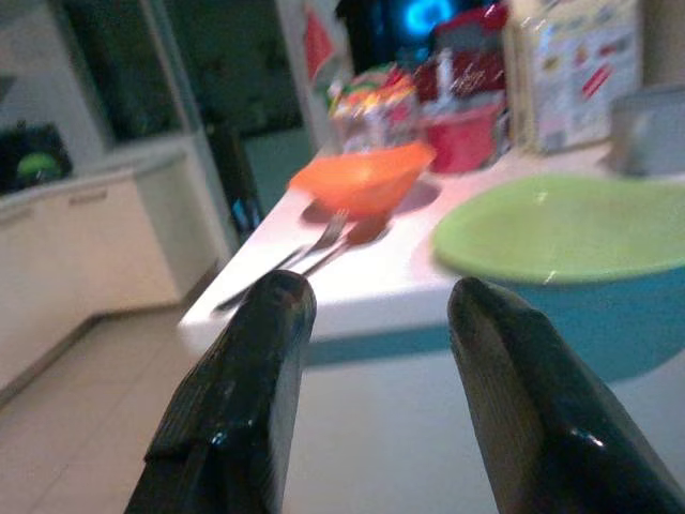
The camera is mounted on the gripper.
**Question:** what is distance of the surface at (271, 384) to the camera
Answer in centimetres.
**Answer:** 6.3cm

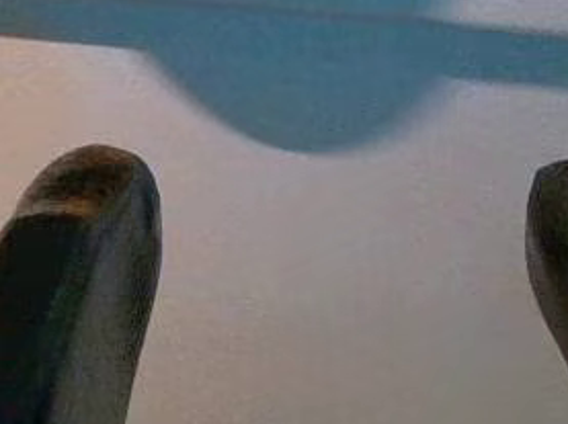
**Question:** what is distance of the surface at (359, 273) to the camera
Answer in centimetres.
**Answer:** 47.2cm

